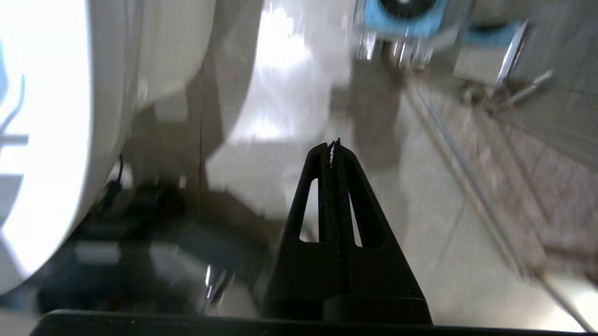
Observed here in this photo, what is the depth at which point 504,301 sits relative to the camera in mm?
722

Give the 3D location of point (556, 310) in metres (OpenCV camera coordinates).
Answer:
(0.610, 0.338, 0.712)

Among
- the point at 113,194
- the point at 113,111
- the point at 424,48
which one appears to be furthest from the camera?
the point at 113,194

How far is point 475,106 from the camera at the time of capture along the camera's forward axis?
556mm

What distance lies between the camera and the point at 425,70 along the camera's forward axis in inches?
18.66

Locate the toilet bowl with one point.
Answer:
[42, 140]

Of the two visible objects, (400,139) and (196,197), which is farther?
(196,197)

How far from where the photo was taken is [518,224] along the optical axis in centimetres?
64.2

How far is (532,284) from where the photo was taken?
0.704 metres

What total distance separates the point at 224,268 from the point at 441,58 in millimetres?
454

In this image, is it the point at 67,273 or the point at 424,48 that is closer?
the point at 424,48

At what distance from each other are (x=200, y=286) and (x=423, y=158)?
49.6cm

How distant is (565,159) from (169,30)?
77.9 cm

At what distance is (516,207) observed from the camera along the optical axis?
638 millimetres

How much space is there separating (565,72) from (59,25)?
0.741m

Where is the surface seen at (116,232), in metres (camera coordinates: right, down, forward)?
(-0.302, 0.104, 0.492)

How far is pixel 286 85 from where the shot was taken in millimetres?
592

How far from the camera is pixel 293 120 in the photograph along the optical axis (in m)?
0.617

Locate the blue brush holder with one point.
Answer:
(402, 11)
